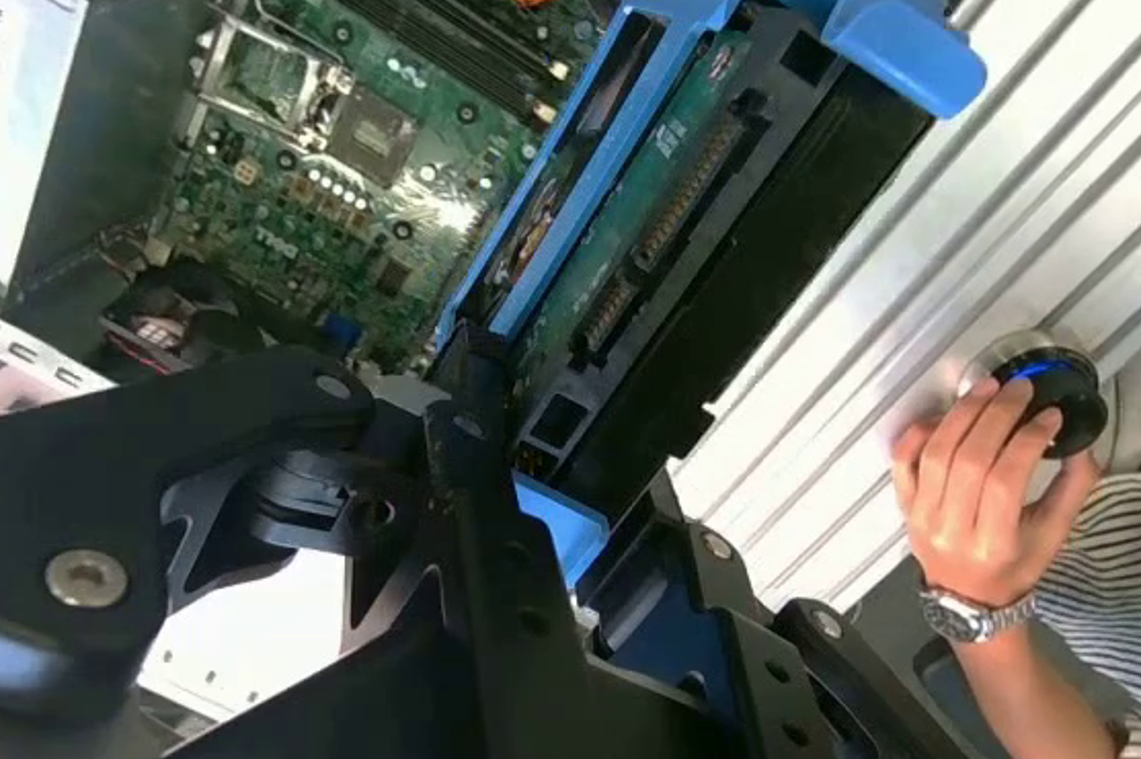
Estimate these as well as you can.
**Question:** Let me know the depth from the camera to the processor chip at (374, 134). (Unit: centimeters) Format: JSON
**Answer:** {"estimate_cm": 44.2}

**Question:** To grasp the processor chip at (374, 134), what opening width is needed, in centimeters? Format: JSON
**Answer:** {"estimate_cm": 4.1}

